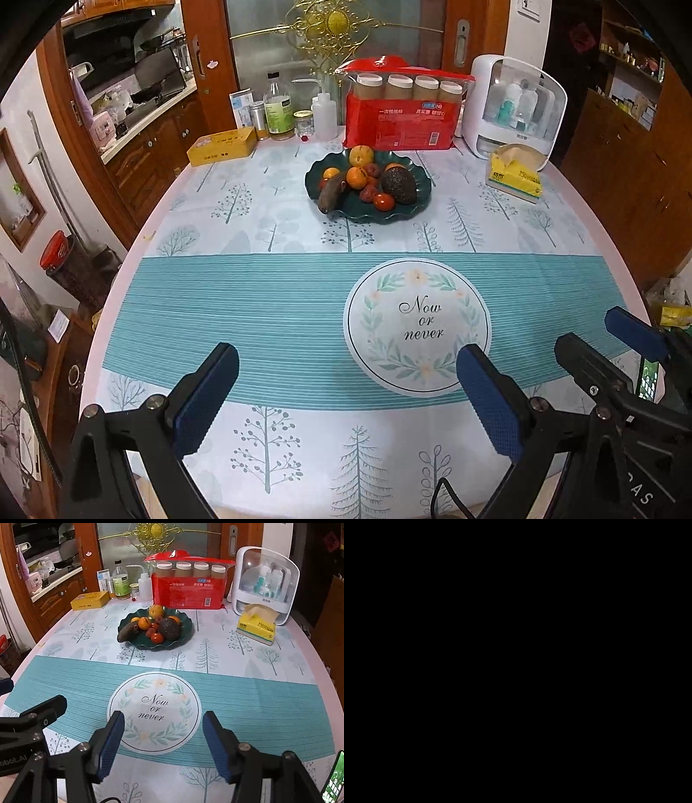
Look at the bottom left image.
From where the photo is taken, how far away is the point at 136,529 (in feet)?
1.889

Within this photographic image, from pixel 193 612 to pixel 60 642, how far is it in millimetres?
525

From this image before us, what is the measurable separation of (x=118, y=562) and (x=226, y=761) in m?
0.785

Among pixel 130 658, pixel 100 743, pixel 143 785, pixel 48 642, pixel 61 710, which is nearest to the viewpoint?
pixel 100 743

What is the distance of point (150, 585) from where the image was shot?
0.669m

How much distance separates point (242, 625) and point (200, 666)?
0.225 metres

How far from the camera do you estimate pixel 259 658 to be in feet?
1.473

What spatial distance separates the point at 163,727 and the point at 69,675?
0.301 meters

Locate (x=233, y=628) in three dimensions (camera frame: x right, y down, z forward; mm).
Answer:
(219, -126, 556)

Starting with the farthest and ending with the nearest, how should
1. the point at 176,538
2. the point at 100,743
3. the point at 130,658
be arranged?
the point at 176,538
the point at 130,658
the point at 100,743

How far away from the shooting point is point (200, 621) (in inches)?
22.85

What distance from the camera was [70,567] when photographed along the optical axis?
1.497 meters

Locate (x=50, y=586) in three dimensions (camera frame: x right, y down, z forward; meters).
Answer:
(-1.142, -0.753, 1.143)

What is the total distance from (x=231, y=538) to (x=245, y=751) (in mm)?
807

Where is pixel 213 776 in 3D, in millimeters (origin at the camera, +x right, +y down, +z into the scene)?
(77, 199, 239)

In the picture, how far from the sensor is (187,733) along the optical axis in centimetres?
30.0

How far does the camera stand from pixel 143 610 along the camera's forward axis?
593 millimetres

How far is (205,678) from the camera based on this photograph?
1.310 feet

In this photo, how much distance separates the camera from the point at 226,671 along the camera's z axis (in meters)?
0.414

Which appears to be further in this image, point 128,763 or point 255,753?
point 128,763

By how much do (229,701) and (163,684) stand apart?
16.0cm

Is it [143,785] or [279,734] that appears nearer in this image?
[143,785]

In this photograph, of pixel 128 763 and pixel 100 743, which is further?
pixel 128 763
